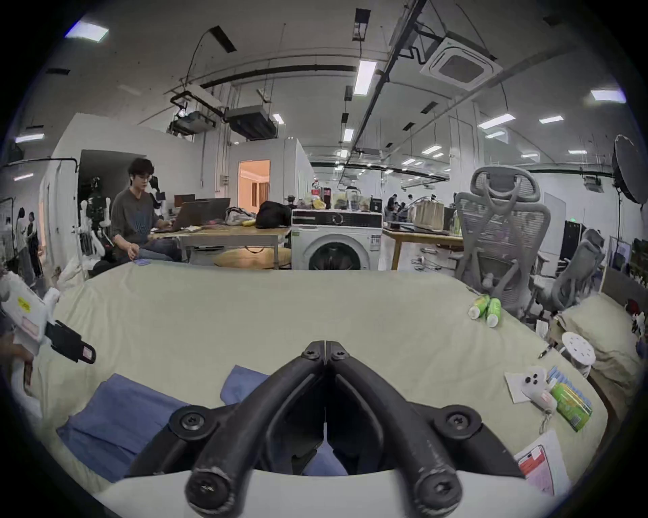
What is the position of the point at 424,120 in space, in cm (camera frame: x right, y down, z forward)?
(400.5, -552.2, 561.3)

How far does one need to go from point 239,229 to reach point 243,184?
5.656 m

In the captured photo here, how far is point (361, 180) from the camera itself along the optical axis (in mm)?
7423

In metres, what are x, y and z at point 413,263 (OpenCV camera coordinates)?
(1.550, 0.075, 3.100)

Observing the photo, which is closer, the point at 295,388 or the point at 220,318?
the point at 295,388

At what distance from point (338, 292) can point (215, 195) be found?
19.306 feet

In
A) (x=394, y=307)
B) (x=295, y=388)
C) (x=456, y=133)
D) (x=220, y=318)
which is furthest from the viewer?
(x=456, y=133)

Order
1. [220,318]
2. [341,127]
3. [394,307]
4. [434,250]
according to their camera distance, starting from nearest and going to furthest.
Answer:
[220,318] < [394,307] < [434,250] < [341,127]

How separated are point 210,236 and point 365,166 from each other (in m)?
7.592

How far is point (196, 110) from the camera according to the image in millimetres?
3310

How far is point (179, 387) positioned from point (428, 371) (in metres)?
0.481

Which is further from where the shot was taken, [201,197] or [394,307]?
[201,197]

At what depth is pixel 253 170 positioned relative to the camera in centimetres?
568.4

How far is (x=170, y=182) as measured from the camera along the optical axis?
12.390ft

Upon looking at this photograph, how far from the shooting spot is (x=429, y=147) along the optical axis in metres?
5.950

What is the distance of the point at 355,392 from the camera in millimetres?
65

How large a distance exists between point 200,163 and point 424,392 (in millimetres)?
6792

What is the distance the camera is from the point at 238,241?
3.536 ft

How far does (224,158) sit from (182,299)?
631.3cm

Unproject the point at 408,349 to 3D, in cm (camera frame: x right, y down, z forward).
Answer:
(19.5, 20.7, 38.2)

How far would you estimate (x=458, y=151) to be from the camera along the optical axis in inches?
178.94

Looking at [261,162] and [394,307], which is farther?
[261,162]

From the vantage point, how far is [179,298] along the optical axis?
1.767 feet
